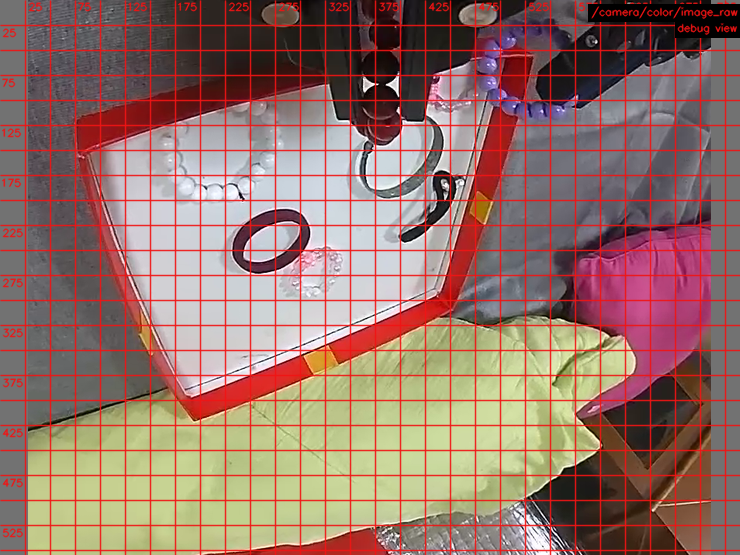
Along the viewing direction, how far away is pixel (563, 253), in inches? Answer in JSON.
{"estimate_in": 24.9}
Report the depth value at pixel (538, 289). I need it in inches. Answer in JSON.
{"estimate_in": 24.0}
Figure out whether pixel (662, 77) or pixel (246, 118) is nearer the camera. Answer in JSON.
{"estimate": "pixel (246, 118)"}
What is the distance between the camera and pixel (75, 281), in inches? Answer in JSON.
{"estimate_in": 9.5}
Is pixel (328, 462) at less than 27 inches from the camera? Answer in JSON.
{"estimate": true}
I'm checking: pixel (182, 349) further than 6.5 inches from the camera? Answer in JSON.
{"estimate": true}
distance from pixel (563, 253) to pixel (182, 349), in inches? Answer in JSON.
{"estimate_in": 20.3}
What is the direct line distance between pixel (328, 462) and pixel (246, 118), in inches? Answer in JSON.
{"estimate_in": 11.7}
